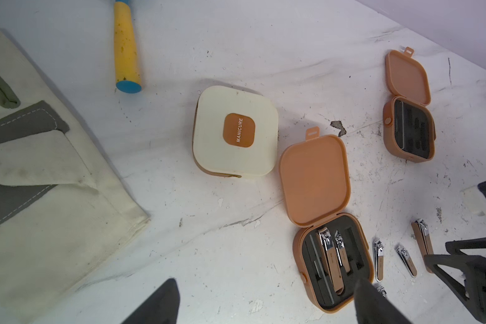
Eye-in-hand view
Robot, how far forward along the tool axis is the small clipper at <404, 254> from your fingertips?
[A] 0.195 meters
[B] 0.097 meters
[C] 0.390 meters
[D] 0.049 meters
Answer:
[A]
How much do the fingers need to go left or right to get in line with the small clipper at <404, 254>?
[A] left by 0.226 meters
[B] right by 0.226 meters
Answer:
[B]
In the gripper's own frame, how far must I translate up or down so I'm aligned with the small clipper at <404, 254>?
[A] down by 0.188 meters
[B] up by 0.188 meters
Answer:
[A]
